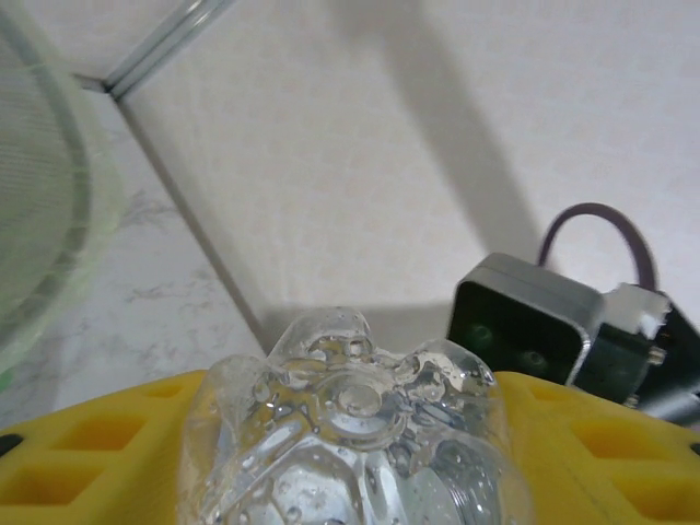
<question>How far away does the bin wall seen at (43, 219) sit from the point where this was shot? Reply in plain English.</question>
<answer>205 mm or so.</answer>
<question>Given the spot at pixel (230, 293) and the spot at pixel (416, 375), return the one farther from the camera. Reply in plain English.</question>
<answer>the spot at pixel (230, 293)</answer>
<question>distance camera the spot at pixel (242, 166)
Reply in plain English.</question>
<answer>It's about 752 mm away.</answer>
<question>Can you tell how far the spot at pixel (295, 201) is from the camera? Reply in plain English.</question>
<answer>Estimated at 740 mm.</answer>
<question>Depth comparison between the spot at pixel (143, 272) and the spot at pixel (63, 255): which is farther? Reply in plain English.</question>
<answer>The spot at pixel (143, 272) is more distant.</answer>
